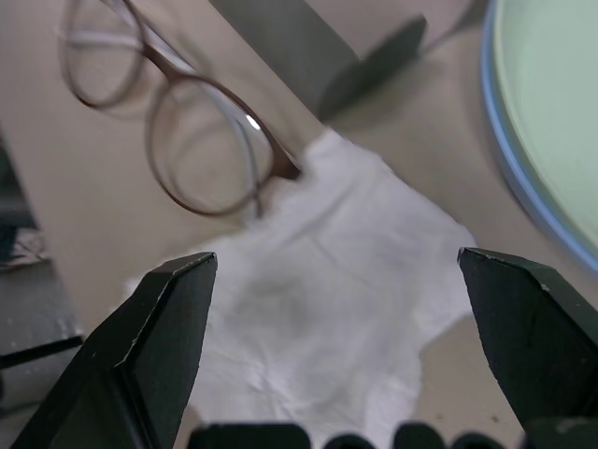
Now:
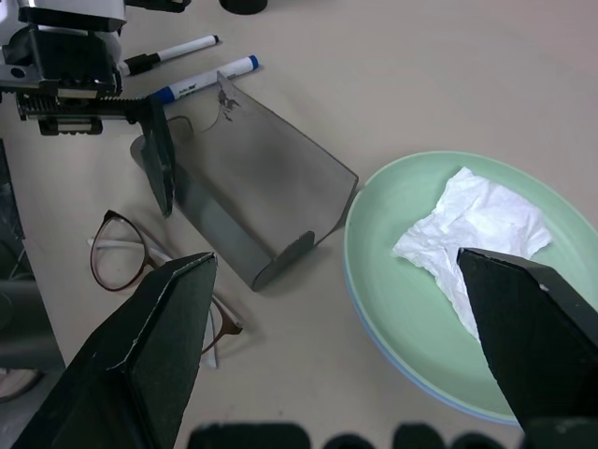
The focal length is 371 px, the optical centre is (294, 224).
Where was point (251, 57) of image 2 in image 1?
out of view
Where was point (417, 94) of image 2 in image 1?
out of view
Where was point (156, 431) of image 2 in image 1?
on the gripper
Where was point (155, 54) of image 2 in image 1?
out of view
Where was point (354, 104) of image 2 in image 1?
out of view
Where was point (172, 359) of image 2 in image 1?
on the gripper
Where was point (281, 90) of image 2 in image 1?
out of view
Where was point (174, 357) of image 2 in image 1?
on the gripper
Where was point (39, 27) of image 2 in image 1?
out of view
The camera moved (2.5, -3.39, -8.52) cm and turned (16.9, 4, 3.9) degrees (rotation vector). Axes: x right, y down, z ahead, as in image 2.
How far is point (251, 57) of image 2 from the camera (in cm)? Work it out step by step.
Match in image 1: out of view, so can't triangulate
Depth by eye ≈ 35.4 cm
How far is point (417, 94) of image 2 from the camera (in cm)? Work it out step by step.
Match in image 1: out of view, so can't triangulate
Depth by eye ≈ 35.1 cm
